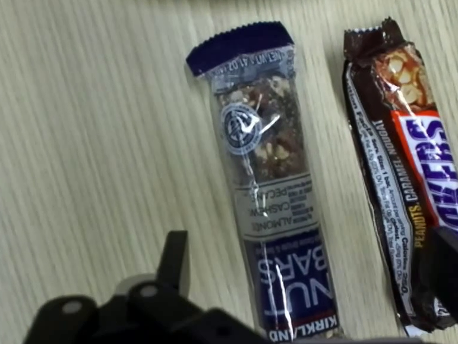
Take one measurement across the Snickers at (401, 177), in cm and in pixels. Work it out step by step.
Real span ≈ 3.7 cm
Endpoints: (366, 186), (454, 164)
Apparent span = sqrt((454 - 366)^2 + (186 - 164)^2) = 91 px
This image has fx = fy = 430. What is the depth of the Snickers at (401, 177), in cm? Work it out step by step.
Depth = focal length * real span / apparent span = 430 * 3.7 / 91 = 17.5 cm
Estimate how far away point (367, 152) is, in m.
0.194
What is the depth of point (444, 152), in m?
0.172
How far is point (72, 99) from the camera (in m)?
0.184
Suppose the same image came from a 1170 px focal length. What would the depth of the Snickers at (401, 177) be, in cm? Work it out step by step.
Depth = focal length * real span / apparent span = 1170 * 3.7 / 91 = 47.6 cm
